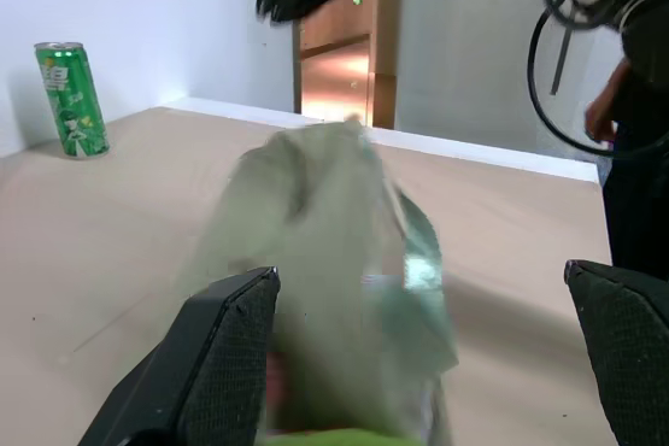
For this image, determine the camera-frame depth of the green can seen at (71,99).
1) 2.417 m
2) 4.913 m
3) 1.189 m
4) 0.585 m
4) 0.585 m
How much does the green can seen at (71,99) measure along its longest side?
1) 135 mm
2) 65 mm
1) 135 mm
